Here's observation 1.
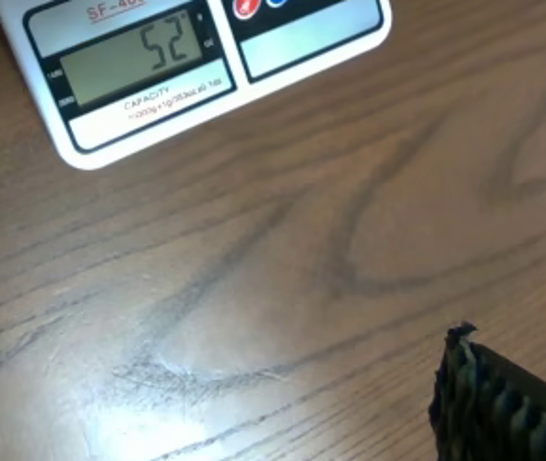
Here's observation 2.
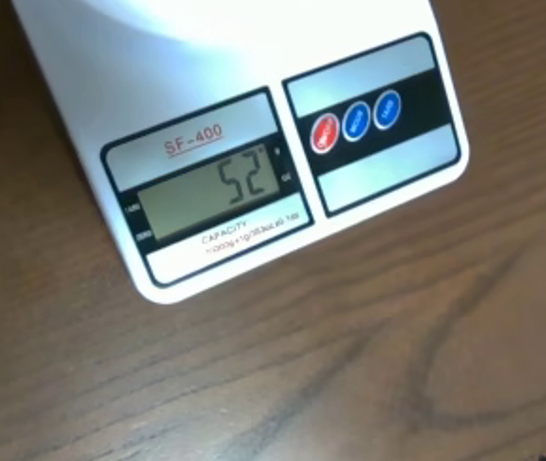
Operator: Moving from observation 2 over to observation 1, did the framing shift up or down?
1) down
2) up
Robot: 1) down
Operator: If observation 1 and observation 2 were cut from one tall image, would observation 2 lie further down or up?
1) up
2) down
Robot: 1) up
